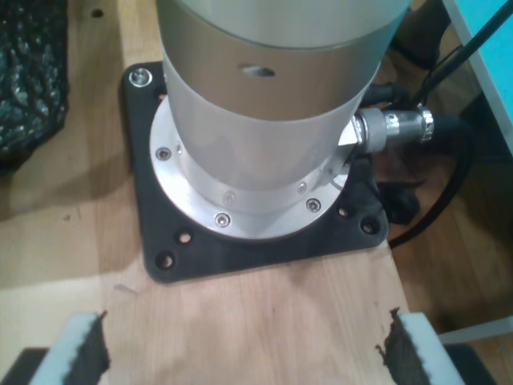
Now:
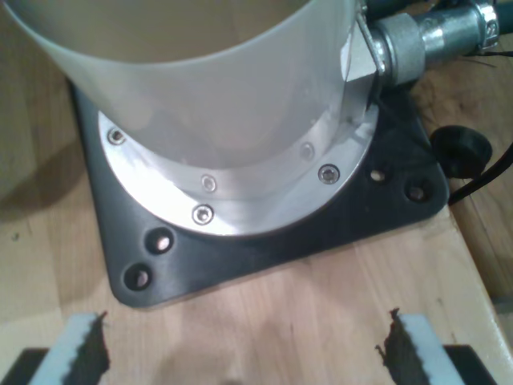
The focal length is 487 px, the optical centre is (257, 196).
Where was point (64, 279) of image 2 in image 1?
[104, 255]
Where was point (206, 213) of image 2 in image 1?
[224, 220]
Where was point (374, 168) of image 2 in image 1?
[342, 206]
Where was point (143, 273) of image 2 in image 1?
[168, 258]
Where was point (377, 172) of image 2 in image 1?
[343, 210]
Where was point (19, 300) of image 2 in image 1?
[66, 266]
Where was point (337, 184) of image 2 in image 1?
[318, 213]
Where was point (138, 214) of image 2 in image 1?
[170, 214]
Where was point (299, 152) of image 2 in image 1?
[296, 188]
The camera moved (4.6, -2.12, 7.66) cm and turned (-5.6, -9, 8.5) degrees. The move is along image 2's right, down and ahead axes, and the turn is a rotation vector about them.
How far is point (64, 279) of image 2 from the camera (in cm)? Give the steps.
Same point in image 1: (104, 255)
Lens distortion: small
With the camera's turn undone = (104, 255) rotated by (5.6, 9, -8.5) degrees = (192, 221)
Disparity in x = 192 − 64 = 128 px
Pixels from centre = 192 − 257 = -65 px
Depth = (focal length × move right − pixels from centre × move ahead) ÷ disparity = (487 × 4.6 − (-65) × 7.66) ÷ 128 = (2240.2 − (-497.9)) ÷ 128 = 2738.1 ÷ 128 = 21.4 cm
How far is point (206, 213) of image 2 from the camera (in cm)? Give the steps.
Same point in image 1: (224, 220)
Lens distortion: small
With the camera's turn undone = (224, 220) rotated by (5.6, 9, -8.5) degrees = (301, 171)
Disparity in x = 301 − 206 = 95 px
Pixels from centre = 301 − 257 = 44 px
Depth = (focal length × move right − pixels from centre × move ahead) ÷ disparity = (487 × 4.6 − 44 × 7.66) ÷ 95 = (2240.2 − 337.04) ÷ 95 = 1903.16 ÷ 95 = 20.0 cm
